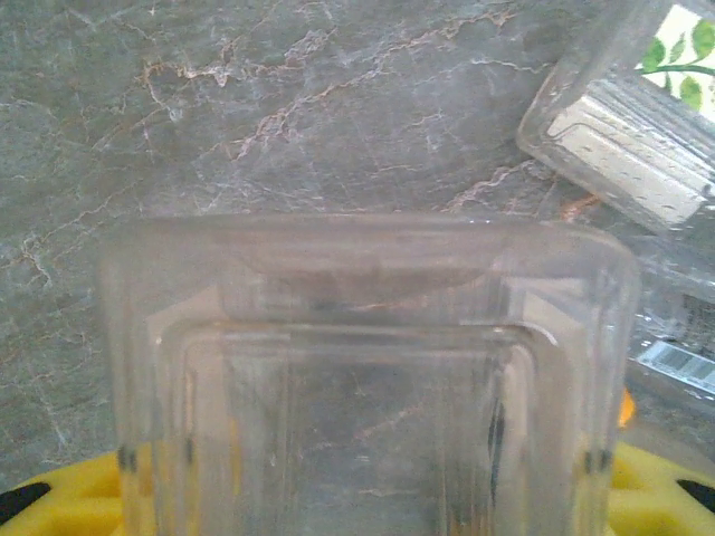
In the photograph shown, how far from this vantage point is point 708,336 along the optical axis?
0.444 feet

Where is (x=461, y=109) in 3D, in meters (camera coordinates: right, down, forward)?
(0.048, -0.070, 0.193)

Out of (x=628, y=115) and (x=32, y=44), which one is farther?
(x=32, y=44)

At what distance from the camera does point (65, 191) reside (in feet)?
0.601

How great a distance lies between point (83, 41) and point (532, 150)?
0.650 ft

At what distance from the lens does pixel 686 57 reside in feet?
0.446

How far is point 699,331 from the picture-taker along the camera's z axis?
135 millimetres

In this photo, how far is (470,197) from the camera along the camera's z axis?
191 millimetres

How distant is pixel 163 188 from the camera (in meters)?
0.185

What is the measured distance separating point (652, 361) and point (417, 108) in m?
0.132

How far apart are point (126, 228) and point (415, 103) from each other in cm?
13.4

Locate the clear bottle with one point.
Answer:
(358, 380)

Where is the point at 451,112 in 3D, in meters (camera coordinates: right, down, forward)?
(0.044, -0.069, 0.192)

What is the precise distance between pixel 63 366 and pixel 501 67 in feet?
0.747

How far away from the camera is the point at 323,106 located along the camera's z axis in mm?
190

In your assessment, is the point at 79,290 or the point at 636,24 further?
the point at 79,290

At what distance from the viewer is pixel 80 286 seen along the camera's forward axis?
0.182 m
